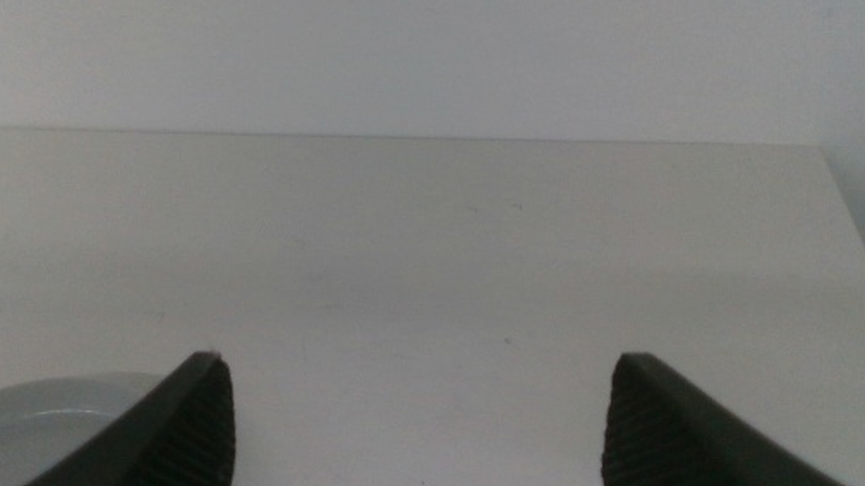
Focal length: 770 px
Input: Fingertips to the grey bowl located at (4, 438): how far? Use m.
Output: roughly 0.398 m
